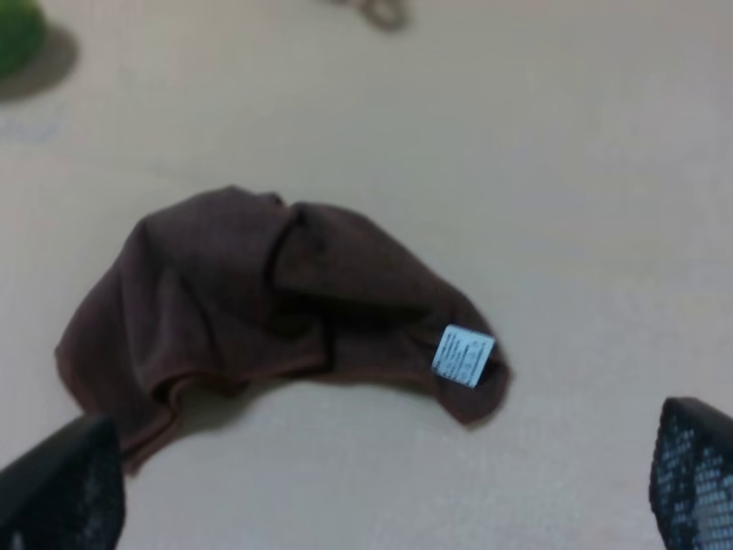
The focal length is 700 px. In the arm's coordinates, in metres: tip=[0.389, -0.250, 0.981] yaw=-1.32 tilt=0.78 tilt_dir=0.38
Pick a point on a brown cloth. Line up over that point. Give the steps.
Brown cloth: at (274, 309)
Going straight down, the gripper lands at: (419, 514)
Error right in the picture ~ -0.068 m
Error up in the picture ~ 0.096 m
Picture right, in the arm's axes = (cos(yaw), sin(yaw)) = (cos(-1.32), sin(-1.32)) = (0.248, -0.969)
Picture up, in the arm's axes = (-sin(yaw), cos(yaw)) = (0.969, 0.248)
Move = error right * picture right + error up * picture up = -0.068 * (0.248, -0.969) + 0.096 * (0.969, 0.248) = (0.076, 0.090) m
Target = tip + move = (0.389, -0.250) + (0.076, 0.090) = (0.465, -0.160) m
Length of the move = sqrt(0.076**2 + 0.090**2) = 0.118 m
Lined up already (within 0.02 m)? 0.118 >= 0.02, so no
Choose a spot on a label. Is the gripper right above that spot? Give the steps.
Label: at (463, 355)
Going straight down, the gripper lands at: (419, 514)
Error right in the picture ~ 0.025 m
Error up in the picture ~ 0.075 m
Picture right, in the arm's axes = (cos(yaw), sin(yaw)) = (cos(-1.32), sin(-1.32)) = (0.248, -0.969)
Picture up, in the arm's axes = (-sin(yaw), cos(yaw)) = (0.969, 0.248)
Move = error right * picture right + error up * picture up = 0.025 * (0.248, -0.969) + 0.075 * (0.969, 0.248) = (0.079, -0.006) m
Target = tip + move = (0.389, -0.250) + (0.079, -0.006) = (0.468, -0.256) m
Length of the move = sqrt(0.079**2 + (-0.006)**2) = 0.079 m
Lined up (within 0.02 m)? 0.079 >= 0.02, so no
